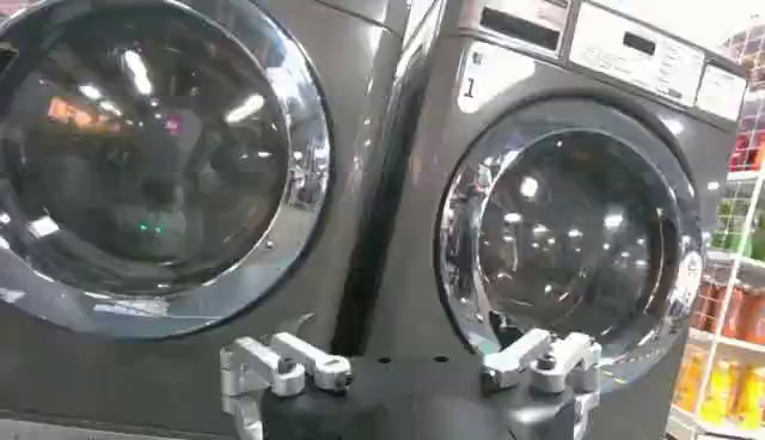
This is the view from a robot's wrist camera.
**Am I right that the label at (625, 50) is wider than 60 millimeters?**
yes

